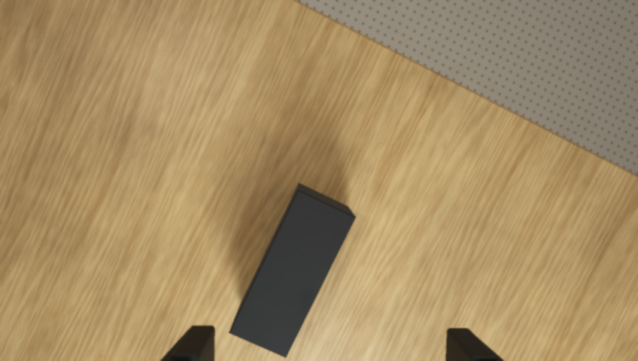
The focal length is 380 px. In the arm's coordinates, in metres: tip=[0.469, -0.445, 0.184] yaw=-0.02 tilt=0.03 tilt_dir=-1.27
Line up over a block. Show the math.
Block: at (292, 271)
Where the gripper would land: (319, 261)
Offset right in the picture ≈ -0.017 m
Offset up in the picture ≈ -0.006 m
Picture right, in the arm's axes = (cos(yaw), sin(yaw)) = (cos(-0.02), sin(-0.02)) = (1.000, -0.020)
Picture up, in the arm's axes = (-sin(yaw), cos(yaw)) = (0.020, 1.000)
Move = offset right * picture right + offset up * picture up = -0.017 * (1.000, -0.020) + (-0.006) * (0.020, 1.000) = (-0.017, -0.006) m
New position = tip + move = (0.469, -0.445) + (-0.017, -0.006) = (0.452, -0.451) m
Distance to move = sqrt((-0.017)^2 + (-0.006)^2) = 0.018 m
Lined up before moving (within 0.02 m)? 0.018 < 0.02, so yes
